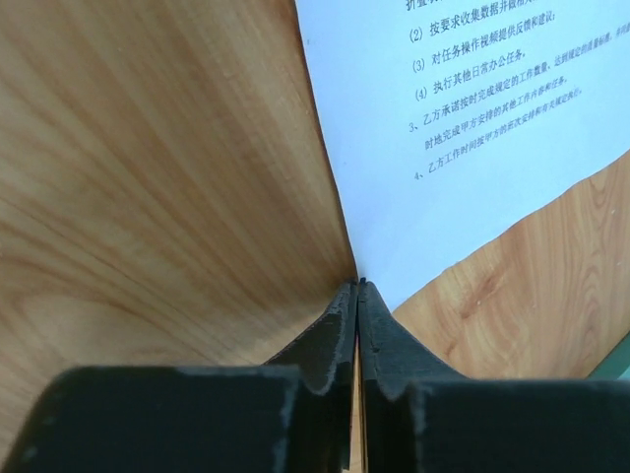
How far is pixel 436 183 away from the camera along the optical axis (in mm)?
153

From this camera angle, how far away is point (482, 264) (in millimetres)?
190

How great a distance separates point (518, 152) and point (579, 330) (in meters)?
0.20

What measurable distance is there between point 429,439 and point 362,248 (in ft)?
0.38

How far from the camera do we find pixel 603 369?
1.156ft

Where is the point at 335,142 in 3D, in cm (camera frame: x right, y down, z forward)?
(0.6, -2.7, 12.4)

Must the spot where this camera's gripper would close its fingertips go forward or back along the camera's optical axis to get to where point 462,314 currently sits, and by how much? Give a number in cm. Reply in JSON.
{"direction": "forward", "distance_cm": 5.0}

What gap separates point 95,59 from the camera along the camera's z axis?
8.9cm

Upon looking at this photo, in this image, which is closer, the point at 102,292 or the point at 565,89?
the point at 102,292

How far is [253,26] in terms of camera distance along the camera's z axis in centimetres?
10.1

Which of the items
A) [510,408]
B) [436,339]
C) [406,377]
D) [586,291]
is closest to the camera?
[510,408]

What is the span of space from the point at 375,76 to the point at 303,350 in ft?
0.26

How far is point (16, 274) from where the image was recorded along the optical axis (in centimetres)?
9.8

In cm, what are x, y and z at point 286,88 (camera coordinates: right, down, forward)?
(-0.7, -3.8, 11.1)

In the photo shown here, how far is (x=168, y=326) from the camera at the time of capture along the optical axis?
0.12 meters

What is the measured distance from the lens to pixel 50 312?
0.10 meters

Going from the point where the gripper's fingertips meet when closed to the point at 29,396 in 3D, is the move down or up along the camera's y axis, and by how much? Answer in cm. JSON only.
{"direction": "down", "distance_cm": 2.0}

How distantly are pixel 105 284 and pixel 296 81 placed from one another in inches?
2.73

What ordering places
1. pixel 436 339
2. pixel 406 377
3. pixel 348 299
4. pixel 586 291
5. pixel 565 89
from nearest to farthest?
pixel 406 377 → pixel 348 299 → pixel 565 89 → pixel 436 339 → pixel 586 291

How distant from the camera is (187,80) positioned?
0.10 metres

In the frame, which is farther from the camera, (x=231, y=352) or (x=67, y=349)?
(x=231, y=352)

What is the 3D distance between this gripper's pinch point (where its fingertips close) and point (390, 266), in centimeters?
1.8

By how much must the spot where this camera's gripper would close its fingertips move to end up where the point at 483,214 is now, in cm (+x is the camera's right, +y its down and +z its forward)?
(5.7, -2.8, 2.6)

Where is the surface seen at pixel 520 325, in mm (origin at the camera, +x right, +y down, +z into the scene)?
(120, 52, 237)

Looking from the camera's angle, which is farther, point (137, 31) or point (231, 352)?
point (231, 352)

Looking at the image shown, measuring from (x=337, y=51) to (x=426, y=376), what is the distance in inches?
3.36
